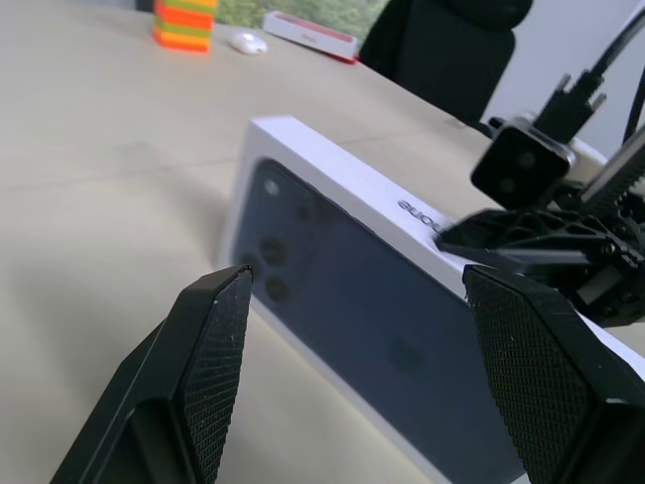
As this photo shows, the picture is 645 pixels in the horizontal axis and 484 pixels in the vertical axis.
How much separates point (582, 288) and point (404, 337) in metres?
0.07

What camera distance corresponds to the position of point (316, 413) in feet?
0.57

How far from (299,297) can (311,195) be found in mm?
50

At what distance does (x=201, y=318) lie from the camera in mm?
71

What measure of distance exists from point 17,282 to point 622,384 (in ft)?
0.69

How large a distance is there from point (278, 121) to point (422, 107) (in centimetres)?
57.3

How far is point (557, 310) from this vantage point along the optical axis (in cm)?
7.2

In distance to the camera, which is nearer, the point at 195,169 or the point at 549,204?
the point at 549,204

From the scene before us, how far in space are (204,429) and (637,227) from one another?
0.575 ft

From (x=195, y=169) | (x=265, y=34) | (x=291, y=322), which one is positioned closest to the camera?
(x=291, y=322)

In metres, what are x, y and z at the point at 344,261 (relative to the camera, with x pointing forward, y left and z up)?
(0.165, -0.009, -0.007)

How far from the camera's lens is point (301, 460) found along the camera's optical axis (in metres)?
0.16

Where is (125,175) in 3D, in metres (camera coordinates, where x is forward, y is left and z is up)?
(0.256, 0.128, 0.044)

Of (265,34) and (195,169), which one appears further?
(265,34)

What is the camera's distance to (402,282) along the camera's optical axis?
0.497ft

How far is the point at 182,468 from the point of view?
63 millimetres

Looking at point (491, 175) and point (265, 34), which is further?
point (265, 34)

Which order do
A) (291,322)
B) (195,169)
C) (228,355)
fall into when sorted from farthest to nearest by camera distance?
(195,169) → (291,322) → (228,355)

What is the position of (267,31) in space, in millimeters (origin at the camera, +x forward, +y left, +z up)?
(700, 97, 378)

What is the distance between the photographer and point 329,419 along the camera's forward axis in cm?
17.4

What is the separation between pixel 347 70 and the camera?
0.71 m

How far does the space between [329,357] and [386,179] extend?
86 mm

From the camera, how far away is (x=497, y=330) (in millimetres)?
85
